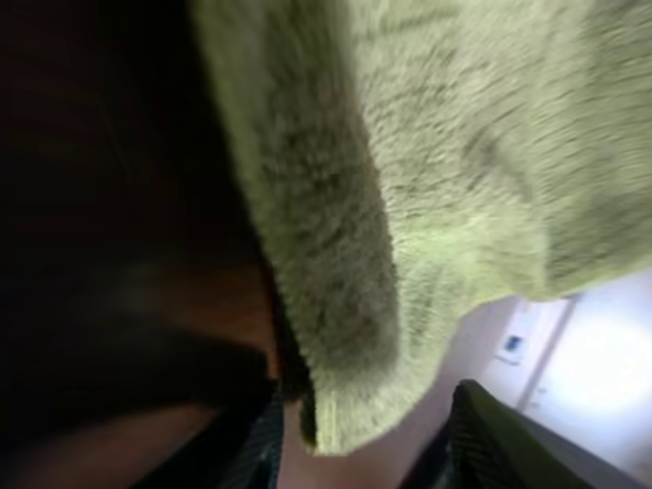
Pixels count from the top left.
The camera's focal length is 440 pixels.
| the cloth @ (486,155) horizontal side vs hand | Right |
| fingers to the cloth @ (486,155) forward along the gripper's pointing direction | 2.7 inches |
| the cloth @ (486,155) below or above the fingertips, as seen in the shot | Above |
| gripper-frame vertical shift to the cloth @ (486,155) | 1.4 inches up |
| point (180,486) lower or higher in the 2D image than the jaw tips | Lower |
